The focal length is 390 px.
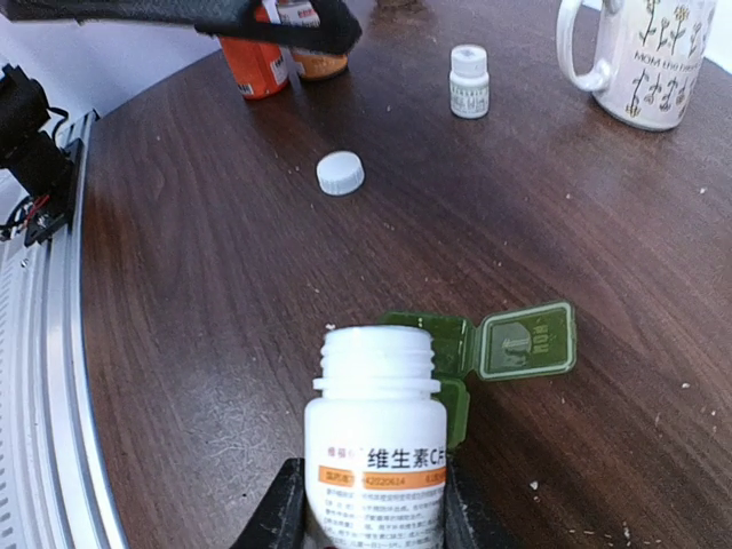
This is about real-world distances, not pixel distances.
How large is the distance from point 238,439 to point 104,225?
0.240 meters

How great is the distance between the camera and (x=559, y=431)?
144mm

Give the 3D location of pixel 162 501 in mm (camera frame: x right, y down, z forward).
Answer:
(-103, 113, 150)

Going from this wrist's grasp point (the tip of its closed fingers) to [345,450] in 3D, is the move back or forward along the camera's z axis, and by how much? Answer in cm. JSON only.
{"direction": "back", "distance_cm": 2.1}

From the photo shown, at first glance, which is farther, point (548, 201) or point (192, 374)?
point (548, 201)

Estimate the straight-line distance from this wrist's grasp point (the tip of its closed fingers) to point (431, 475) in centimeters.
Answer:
2.5

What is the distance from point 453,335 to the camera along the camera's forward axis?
0.158m

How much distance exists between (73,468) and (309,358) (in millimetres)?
164

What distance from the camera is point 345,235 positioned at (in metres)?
0.227

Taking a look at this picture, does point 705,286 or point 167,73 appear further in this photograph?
point 167,73

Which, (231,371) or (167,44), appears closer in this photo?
(231,371)

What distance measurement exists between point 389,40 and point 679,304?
0.389 m

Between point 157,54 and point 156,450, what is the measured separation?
597 millimetres

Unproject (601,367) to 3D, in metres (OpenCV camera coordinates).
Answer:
(0.107, 0.044, 0.155)

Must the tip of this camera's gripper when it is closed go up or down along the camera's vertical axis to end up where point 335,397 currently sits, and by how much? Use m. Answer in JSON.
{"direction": "up", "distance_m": 0.028}

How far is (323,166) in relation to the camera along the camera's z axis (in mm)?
247

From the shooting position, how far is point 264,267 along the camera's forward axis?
8.79 inches

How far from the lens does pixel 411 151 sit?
10.30 inches

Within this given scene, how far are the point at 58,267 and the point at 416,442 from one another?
0.345 meters

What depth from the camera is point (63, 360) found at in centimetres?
20.6

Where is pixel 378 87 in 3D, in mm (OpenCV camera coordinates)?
(6, -166, 323)

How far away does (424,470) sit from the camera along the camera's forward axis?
0.235ft

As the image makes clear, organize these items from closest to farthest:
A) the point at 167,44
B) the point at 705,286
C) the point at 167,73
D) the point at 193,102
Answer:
the point at 705,286
the point at 193,102
the point at 167,44
the point at 167,73

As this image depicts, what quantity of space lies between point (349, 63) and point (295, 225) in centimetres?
22.8

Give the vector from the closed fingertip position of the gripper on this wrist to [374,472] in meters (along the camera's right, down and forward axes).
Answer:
(-0.001, -0.016, -0.024)

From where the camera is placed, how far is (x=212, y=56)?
1.568ft

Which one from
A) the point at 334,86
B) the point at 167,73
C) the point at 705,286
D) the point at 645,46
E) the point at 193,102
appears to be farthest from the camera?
the point at 167,73
